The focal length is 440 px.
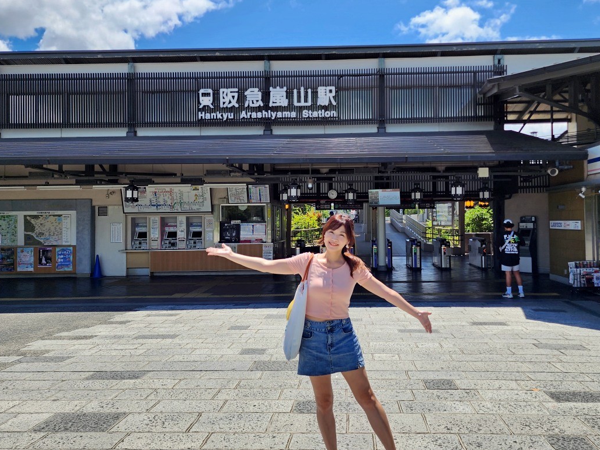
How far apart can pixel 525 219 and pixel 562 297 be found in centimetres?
463

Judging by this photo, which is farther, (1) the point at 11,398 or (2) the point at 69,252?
(2) the point at 69,252

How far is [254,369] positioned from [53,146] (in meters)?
10.1

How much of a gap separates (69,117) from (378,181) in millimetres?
9966

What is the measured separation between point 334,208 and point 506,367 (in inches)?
548

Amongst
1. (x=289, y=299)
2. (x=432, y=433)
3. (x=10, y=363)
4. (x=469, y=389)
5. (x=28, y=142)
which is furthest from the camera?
(x=28, y=142)

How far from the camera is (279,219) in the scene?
15699 millimetres

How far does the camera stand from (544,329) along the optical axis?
6.97 m

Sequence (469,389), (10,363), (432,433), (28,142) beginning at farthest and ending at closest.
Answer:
(28,142) → (10,363) → (469,389) → (432,433)

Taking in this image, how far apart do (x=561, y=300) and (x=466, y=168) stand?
593 cm

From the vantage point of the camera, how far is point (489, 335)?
6.67 m

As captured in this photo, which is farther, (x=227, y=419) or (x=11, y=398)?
(x=11, y=398)

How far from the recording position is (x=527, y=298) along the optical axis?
31.8ft

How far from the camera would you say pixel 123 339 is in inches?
280

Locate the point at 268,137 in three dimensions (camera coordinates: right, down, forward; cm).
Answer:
(-93, -261, 1306)

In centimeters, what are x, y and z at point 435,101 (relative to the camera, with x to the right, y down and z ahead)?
(418, -380, 1323)

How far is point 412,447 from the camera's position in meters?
3.42

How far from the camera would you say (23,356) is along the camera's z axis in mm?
6364

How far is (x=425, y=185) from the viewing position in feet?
52.1

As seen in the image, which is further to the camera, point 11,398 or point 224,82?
point 224,82

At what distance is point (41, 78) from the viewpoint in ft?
47.6

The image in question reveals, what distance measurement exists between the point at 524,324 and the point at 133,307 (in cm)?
791

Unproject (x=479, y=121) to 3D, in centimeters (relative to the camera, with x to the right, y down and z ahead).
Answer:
(546, -316, 1295)
